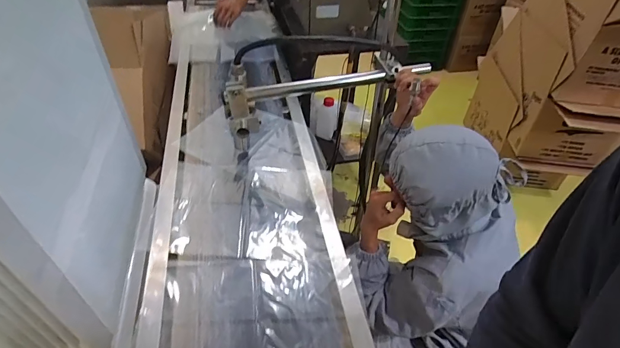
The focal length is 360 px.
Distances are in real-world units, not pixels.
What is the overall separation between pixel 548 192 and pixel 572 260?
1971 millimetres

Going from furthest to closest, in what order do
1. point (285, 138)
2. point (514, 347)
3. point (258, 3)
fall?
point (258, 3) → point (285, 138) → point (514, 347)

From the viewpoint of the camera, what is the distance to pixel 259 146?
102.3cm

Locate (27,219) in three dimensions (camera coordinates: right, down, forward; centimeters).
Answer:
(-53.0, 8.6, 67.0)

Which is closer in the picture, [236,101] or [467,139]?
[467,139]

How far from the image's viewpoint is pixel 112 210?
862 millimetres

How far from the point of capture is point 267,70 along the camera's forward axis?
140.0cm

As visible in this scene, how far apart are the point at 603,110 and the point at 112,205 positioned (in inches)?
67.59

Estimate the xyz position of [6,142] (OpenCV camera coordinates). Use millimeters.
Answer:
(-557, -57, 657)

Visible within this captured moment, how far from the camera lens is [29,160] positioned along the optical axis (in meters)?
0.69

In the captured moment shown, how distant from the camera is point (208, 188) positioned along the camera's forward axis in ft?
2.91

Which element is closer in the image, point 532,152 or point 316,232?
point 316,232

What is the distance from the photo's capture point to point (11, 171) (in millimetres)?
660

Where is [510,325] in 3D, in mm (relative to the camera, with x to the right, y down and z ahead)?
(201, 152, 358)

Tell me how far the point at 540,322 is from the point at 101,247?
838mm

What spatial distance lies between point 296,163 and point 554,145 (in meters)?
1.28

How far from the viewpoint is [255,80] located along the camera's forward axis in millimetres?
1436

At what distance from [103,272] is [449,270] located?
741mm

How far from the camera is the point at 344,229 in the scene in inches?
66.69

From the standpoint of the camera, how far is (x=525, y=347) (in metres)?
0.35

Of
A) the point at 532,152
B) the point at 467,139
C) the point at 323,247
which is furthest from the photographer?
the point at 532,152

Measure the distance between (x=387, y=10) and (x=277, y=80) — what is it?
1.580ft

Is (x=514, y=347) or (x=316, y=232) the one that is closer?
(x=514, y=347)
